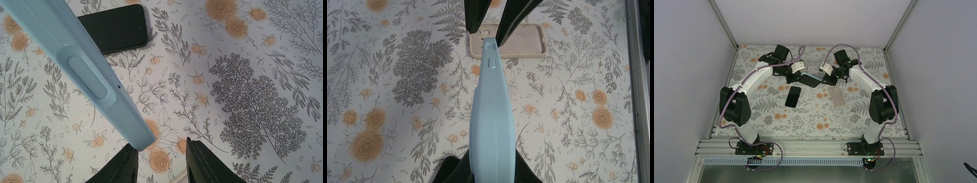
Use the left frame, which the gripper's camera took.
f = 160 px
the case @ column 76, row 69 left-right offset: 32 mm left
